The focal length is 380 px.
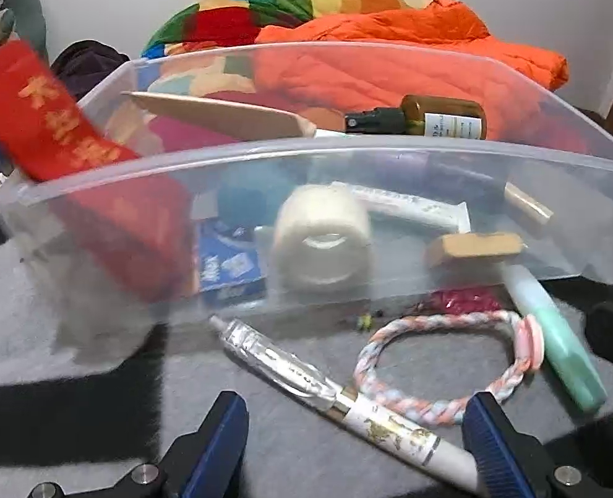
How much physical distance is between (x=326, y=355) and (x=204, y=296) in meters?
0.051

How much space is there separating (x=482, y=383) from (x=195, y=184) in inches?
4.70

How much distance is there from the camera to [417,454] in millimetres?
100

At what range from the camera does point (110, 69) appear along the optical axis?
2.512 feet

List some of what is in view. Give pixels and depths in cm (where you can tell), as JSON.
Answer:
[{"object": "gray blanket", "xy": [46, 458]}, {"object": "brown bottle", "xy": [438, 115], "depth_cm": 22.2}, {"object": "pen", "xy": [338, 396], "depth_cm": 11.5}, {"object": "clear box", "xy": [294, 163]}, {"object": "mint green tube", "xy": [560, 334], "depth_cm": 12.0}]

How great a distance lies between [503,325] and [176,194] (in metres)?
0.135

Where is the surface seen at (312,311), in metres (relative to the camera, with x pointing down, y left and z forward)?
(0.025, -0.002, 0.151)

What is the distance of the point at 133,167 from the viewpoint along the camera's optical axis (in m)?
0.097

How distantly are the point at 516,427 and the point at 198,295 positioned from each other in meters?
0.127

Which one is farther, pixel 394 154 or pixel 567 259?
pixel 567 259

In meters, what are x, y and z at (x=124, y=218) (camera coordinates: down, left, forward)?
(-0.011, 0.057, 0.108)

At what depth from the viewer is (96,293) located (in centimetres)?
12.8

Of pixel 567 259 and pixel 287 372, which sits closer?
pixel 287 372

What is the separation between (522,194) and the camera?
12.3cm

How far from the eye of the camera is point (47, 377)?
0.415 ft

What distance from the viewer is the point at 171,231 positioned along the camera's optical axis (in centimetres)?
11.6

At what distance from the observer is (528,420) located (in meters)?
0.110

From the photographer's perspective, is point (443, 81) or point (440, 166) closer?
point (440, 166)
